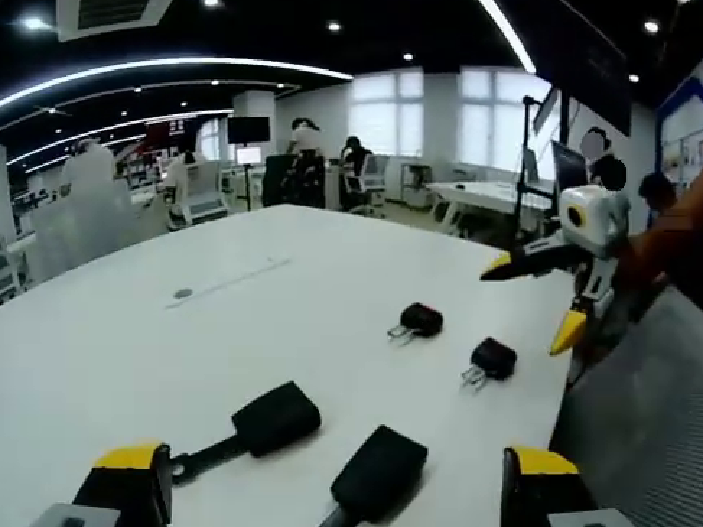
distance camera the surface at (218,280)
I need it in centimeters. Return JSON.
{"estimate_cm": 58.4}

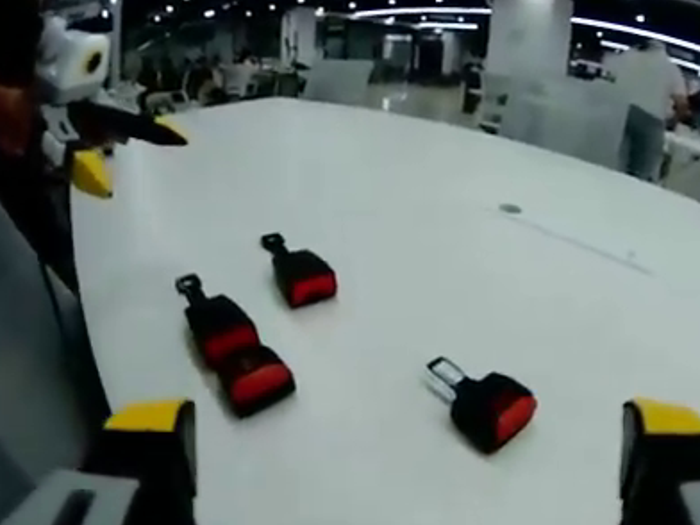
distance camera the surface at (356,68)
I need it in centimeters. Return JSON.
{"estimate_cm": 156.4}

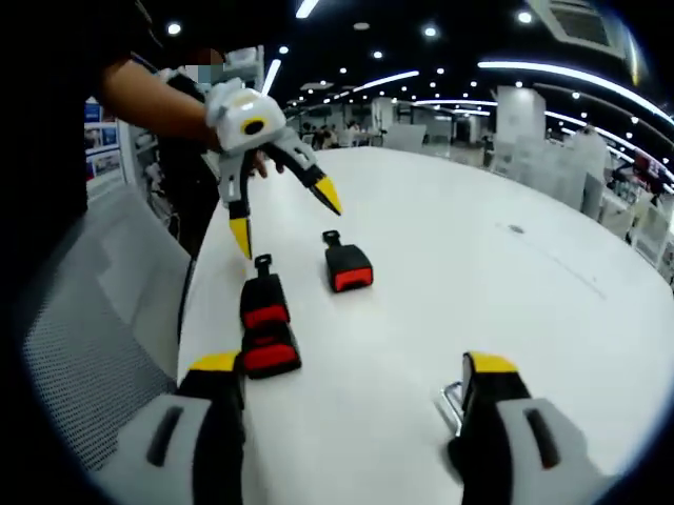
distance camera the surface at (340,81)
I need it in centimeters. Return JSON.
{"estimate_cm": 453.7}

